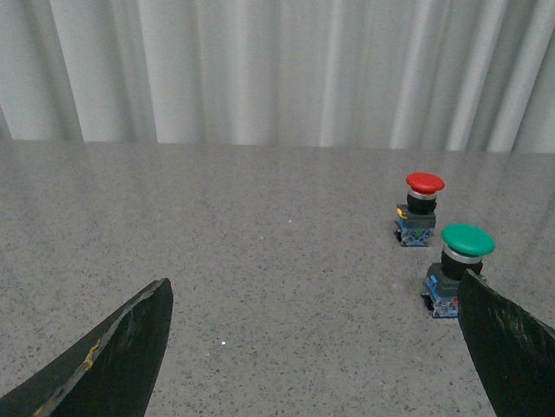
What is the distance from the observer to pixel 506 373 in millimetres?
80

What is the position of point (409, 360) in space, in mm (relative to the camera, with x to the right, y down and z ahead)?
(99, 109, 256)

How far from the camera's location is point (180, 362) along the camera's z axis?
25.2 centimetres

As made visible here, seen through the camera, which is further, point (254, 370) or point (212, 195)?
point (212, 195)

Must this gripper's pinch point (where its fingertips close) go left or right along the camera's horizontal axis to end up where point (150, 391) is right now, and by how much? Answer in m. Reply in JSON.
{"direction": "left", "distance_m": 0.041}

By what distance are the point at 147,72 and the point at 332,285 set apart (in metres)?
0.52

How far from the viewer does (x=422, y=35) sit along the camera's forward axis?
0.58 meters

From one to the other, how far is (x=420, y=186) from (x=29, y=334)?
1.222 feet

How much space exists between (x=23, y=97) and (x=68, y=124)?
0.280 feet

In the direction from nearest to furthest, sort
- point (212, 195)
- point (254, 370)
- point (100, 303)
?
1. point (254, 370)
2. point (100, 303)
3. point (212, 195)

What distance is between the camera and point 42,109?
0.68 meters

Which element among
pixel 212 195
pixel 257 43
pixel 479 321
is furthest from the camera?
pixel 257 43

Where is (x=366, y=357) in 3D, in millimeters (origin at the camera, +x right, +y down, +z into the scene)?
(67, 107, 258)

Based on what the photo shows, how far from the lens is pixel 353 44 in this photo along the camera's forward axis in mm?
607

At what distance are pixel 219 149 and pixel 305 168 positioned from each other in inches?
7.26

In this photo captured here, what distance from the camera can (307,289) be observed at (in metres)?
0.32

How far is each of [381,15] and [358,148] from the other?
9.22 inches

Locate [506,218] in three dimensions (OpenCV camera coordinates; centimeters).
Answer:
(29.7, 0.6, 44.5)

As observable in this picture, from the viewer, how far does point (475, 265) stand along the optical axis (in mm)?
266

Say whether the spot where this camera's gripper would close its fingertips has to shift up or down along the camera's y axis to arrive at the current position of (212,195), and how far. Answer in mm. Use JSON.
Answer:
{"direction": "up", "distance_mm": 47}

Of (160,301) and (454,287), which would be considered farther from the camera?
(454,287)

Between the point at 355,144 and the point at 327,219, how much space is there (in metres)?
0.31

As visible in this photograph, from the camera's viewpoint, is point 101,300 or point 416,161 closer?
point 101,300

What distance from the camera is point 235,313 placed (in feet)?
0.97

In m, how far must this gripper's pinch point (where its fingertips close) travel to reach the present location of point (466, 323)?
0.04

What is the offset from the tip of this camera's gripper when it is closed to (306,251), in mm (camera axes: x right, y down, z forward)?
(23, 19, 274)

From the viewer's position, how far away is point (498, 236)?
40.7cm
